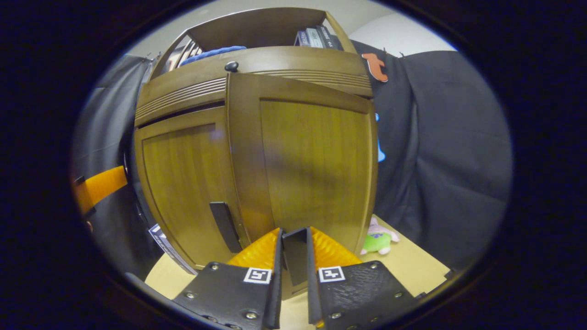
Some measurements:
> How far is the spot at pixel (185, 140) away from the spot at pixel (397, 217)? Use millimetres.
1307 mm
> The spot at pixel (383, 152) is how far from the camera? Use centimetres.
72.8 cm
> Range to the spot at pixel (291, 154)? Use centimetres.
17.1 cm
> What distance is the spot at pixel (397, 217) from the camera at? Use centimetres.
87.6 cm
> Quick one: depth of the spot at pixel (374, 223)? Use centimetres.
60.2 cm
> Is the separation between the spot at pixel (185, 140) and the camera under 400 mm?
yes
